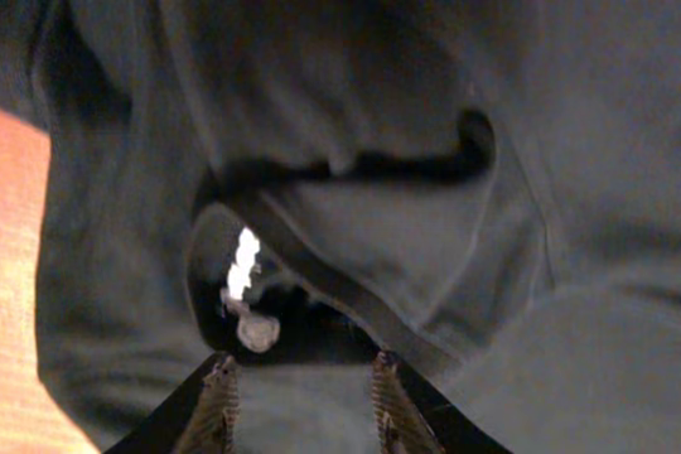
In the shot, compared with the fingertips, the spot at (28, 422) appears lower.
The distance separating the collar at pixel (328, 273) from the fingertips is 78 millimeters.
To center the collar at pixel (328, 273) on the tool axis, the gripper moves 10 millimeters right and 20 millimeters down.
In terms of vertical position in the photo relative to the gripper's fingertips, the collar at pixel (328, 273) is further up.
